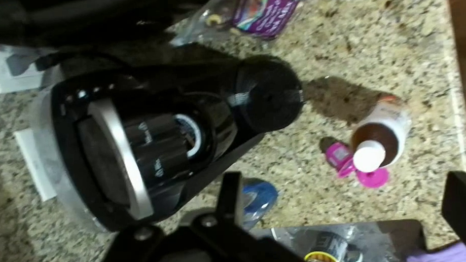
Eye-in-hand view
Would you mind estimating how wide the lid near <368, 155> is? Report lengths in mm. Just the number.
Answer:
32
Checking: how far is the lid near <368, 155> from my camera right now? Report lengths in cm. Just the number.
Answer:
42.8
